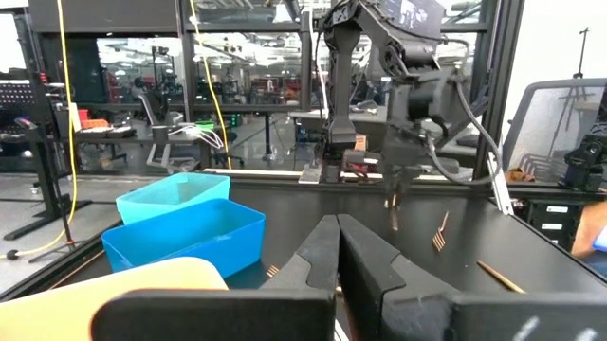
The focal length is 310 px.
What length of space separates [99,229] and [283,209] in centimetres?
236.5

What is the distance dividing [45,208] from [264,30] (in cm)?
273.2

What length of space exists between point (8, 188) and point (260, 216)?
13.214 feet

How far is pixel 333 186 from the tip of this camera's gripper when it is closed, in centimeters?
64.1

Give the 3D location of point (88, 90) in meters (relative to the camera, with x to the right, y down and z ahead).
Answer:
(-2.487, -0.954, 3.477)

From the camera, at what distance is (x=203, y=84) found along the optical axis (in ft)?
11.493

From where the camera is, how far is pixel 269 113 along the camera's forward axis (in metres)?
3.421

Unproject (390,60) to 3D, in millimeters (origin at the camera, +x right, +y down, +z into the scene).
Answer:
(132, -179, 482)

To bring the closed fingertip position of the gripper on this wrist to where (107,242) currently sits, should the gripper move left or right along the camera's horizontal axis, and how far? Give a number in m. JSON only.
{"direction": "left", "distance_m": 0.255}

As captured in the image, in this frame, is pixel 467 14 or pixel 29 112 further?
pixel 467 14

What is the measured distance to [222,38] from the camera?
3395mm

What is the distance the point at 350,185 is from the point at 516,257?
36.9 centimetres

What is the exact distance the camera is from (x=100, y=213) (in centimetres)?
266.7

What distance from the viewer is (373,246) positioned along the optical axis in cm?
7.8

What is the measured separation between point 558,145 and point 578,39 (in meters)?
1.159

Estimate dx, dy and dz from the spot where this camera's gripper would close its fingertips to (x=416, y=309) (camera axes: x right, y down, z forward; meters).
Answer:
(0.007, 0.001, -0.063)

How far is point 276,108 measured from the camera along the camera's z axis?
3374 mm

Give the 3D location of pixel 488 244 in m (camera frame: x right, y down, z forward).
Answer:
(0.298, 0.116, 0.496)

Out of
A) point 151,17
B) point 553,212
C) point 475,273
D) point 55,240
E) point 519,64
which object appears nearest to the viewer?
point 475,273

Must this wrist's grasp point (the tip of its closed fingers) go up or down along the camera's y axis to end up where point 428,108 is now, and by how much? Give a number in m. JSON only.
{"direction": "up", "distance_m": 0.109}

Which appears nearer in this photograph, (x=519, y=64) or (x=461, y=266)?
(x=461, y=266)

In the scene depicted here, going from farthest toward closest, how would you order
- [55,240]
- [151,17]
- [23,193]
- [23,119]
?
[151,17] → [23,193] → [55,240] → [23,119]

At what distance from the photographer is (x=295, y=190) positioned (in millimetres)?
747

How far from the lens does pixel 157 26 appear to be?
3.395 metres

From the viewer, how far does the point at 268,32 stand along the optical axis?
133.21 inches

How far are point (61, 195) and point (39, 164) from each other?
0.294 metres

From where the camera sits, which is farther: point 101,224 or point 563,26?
point 101,224
